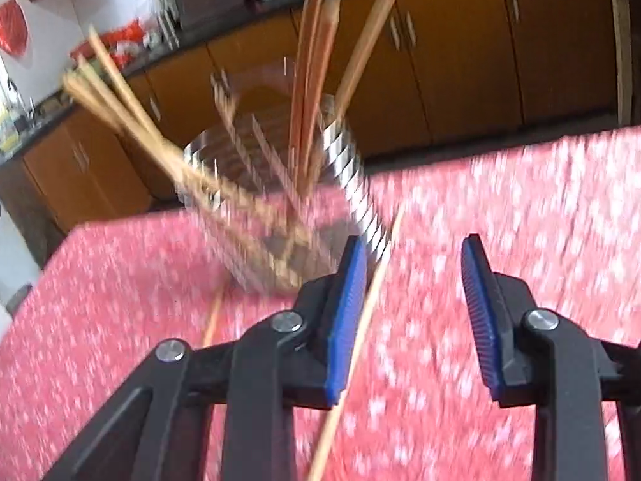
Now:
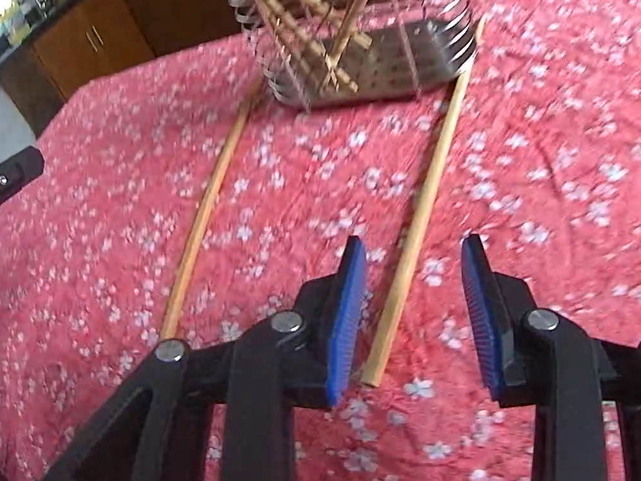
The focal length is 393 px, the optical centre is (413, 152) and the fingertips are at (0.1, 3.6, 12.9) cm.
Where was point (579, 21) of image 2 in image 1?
[482, 201]
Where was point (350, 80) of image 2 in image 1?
[296, 275]
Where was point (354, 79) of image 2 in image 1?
[300, 273]
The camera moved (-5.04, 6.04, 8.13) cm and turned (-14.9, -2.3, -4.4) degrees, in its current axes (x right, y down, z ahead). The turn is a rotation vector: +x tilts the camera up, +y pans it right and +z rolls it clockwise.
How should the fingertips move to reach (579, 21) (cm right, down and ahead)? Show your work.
Same point in image 1: (482, 201)
Lens distortion: too large to triangulate
Depth by eye ≈ 27.4 cm
Right of the camera ≈ 12.9 cm
Down from the camera ≈ -10.2 cm
From the fingertips = (right, down, depth) − fingertips = (12.9, -10.2, 27.4) − (0.1, 3.6, 12.9) = (12.8, -13.8, 14.5) cm
Is that point where the fingertips would close? no
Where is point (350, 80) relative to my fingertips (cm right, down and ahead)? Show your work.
Same point in image 1: (296, 275)
Lens distortion: too large to triangulate
Depth by eye ≈ 25.0 cm
Right of the camera ≈ -4.1 cm
Down from the camera ≈ -4.7 cm
From the fingertips = (right, down, depth) − fingertips = (-4.1, -4.7, 25.0) − (0.1, 3.6, 12.9) = (-4.2, -8.3, 12.1) cm
Is that point where the fingertips would close? no
